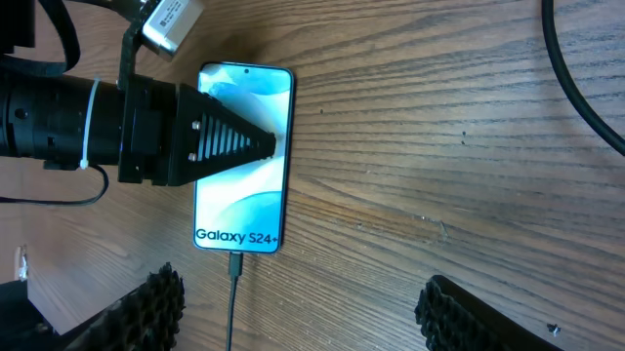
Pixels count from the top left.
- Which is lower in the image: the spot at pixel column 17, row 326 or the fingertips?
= the spot at pixel column 17, row 326
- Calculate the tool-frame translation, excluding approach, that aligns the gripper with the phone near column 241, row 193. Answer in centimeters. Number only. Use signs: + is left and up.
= (6, -5)
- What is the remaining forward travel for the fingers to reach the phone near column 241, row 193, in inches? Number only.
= 6
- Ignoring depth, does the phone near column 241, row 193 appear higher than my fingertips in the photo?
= yes
